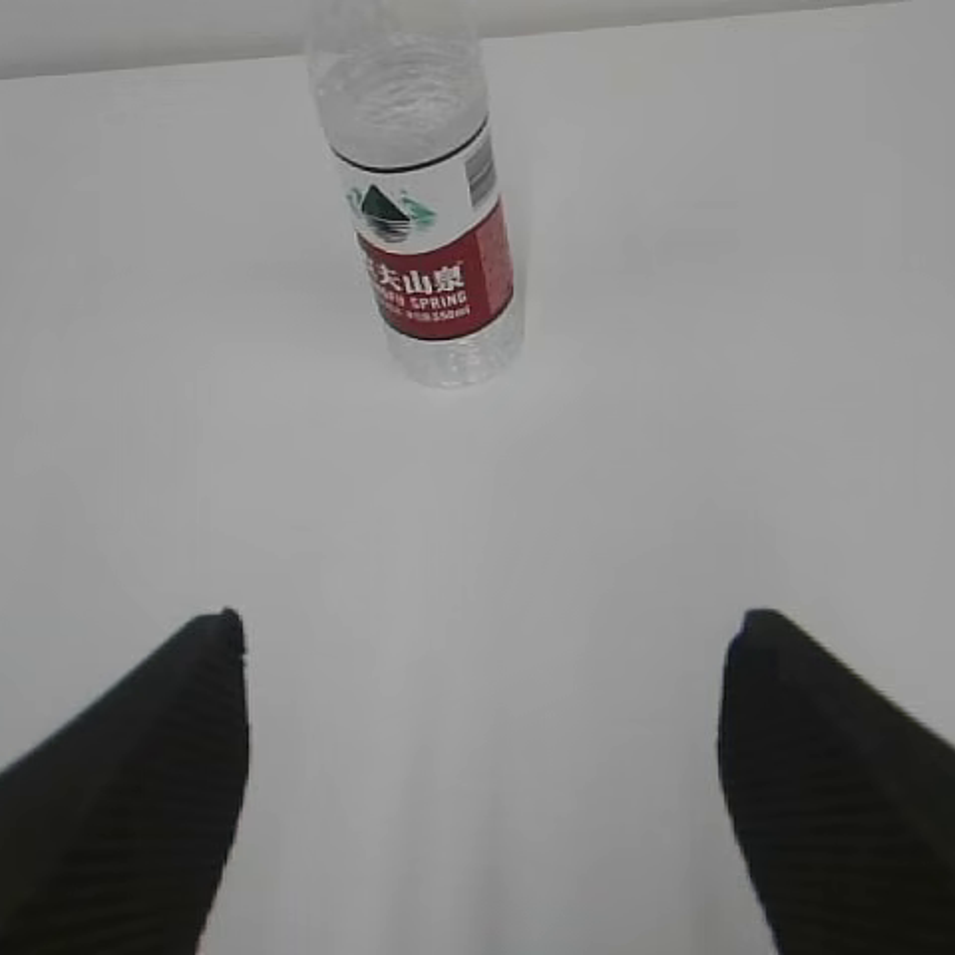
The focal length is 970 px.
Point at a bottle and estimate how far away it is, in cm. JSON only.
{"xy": [394, 64], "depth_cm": 31.3}
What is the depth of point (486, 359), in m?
0.411
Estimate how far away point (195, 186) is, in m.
0.531
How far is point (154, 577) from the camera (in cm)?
38.0
